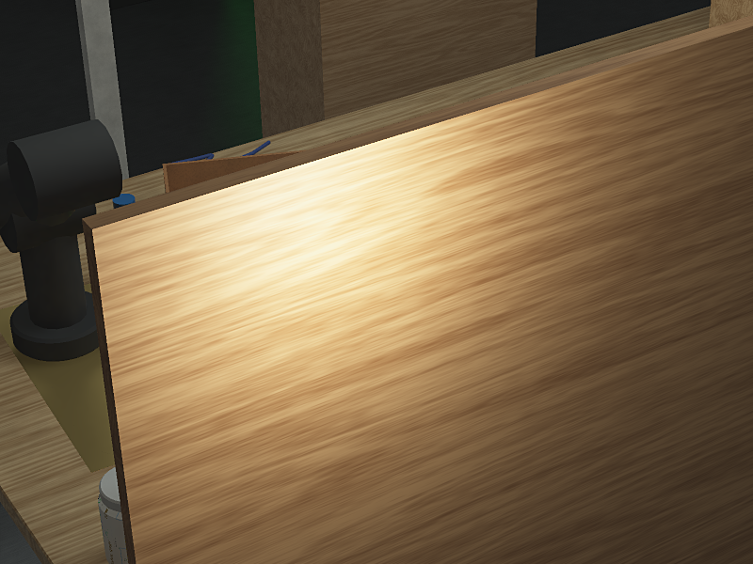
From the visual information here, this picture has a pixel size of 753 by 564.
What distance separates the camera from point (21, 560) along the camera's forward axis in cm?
291.6

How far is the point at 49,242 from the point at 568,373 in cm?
73.2

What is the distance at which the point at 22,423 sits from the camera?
2.003 m

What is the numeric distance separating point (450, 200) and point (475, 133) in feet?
0.214

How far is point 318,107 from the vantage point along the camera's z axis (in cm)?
342.7

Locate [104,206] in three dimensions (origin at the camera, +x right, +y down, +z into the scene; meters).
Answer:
(-0.407, -0.113, 2.452)

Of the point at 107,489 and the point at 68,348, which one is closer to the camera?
the point at 107,489

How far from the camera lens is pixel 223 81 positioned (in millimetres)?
4570

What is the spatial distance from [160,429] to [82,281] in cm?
75.9

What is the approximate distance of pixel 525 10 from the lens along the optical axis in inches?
140.98

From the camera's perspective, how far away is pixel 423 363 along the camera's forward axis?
5.024 feet

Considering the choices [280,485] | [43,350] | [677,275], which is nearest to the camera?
[280,485]

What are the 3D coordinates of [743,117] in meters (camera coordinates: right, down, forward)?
(0.362, -0.162, 1.618)

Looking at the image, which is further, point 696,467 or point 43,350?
point 43,350

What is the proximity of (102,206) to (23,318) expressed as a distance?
0.358m

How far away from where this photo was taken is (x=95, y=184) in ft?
6.236

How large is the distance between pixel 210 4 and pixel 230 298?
12.421ft

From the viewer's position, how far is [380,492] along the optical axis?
1581mm

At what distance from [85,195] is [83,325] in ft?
0.881

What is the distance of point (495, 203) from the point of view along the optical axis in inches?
58.57

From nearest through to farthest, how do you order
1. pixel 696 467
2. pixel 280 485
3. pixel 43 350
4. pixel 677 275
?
pixel 280 485
pixel 677 275
pixel 696 467
pixel 43 350

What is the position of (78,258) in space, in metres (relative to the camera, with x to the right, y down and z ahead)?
(-0.380, -0.031, 2.093)
